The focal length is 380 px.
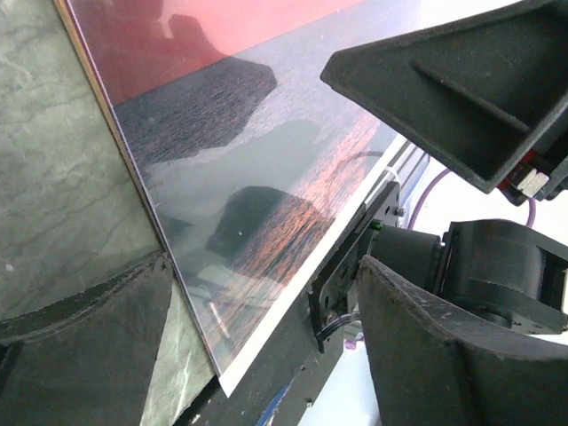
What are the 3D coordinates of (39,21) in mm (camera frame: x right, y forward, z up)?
(-64, 99, 50)

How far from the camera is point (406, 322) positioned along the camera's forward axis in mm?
91

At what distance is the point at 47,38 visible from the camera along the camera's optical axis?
0.10 m

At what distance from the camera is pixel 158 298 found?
130mm

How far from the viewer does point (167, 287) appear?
14.0 cm

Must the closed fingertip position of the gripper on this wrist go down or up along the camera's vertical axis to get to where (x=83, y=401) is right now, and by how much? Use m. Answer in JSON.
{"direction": "down", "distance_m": 0.022}

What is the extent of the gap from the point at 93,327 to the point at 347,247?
0.817ft

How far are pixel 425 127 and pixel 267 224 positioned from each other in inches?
3.91

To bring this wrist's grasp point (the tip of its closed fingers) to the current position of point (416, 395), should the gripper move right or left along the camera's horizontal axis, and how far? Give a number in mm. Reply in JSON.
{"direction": "right", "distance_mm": 37}

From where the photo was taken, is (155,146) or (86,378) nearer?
(86,378)

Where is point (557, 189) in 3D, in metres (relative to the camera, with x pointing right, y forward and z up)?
(0.100, 0.139, 0.009)

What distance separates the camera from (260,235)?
0.681ft

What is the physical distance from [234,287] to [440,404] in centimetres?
13.5

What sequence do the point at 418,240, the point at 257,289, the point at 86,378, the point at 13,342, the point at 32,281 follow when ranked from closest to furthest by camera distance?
the point at 13,342 → the point at 86,378 → the point at 32,281 → the point at 257,289 → the point at 418,240

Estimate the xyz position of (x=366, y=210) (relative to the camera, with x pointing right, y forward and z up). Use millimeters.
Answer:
(78, 361, 2)

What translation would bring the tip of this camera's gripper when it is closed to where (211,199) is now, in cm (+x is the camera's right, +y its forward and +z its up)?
(-2.4, 1.9, 2.4)

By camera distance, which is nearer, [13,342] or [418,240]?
[13,342]

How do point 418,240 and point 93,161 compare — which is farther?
point 418,240

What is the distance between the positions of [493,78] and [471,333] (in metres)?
0.10

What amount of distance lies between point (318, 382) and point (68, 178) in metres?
0.27

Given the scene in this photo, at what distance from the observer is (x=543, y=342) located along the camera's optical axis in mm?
69

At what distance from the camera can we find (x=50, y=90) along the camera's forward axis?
10.4 cm

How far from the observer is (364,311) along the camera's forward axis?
0.443 feet

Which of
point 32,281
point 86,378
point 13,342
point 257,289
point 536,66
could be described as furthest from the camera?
point 257,289

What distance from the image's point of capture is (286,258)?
237 millimetres

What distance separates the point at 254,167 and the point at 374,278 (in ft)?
0.30

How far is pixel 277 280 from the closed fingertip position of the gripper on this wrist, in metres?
0.09
